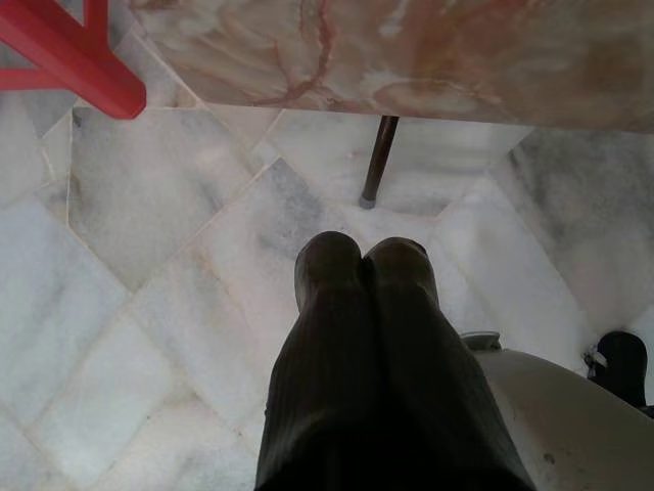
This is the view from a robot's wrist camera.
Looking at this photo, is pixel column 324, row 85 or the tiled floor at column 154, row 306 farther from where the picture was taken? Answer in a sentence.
In this photo, of pixel column 324, row 85 and the tiled floor at column 154, row 306, the more distant one is the tiled floor at column 154, row 306.
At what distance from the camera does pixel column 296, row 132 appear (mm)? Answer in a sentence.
Relative to the camera, pixel column 296, row 132 sits at a depth of 669mm.
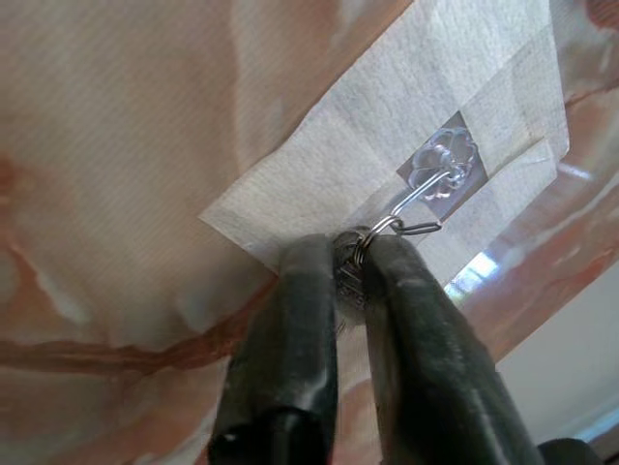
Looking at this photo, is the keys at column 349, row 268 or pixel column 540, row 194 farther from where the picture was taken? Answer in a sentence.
In this photo, of the keys at column 349, row 268 and pixel column 540, row 194, the more distant one is pixel column 540, row 194.
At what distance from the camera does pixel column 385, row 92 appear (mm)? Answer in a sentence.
Relative to the camera, pixel column 385, row 92 sits at a depth of 91mm.
